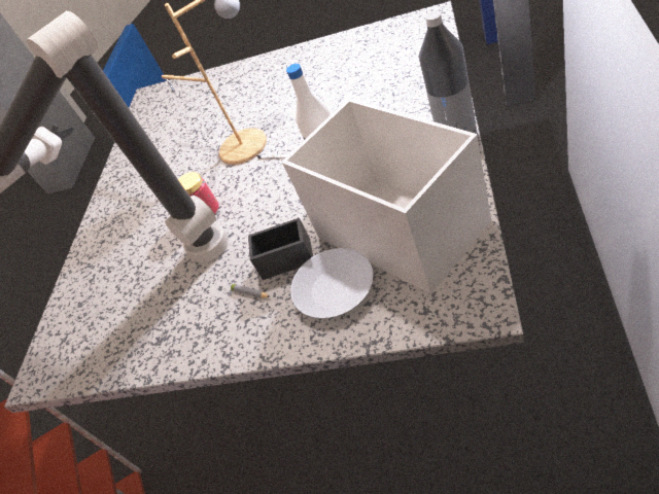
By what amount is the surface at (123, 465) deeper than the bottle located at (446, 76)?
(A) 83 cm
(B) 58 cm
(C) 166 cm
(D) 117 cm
(A) 83 cm

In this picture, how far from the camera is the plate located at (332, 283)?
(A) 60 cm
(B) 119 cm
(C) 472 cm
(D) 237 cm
(B) 119 cm

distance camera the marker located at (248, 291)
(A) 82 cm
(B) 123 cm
(B) 123 cm

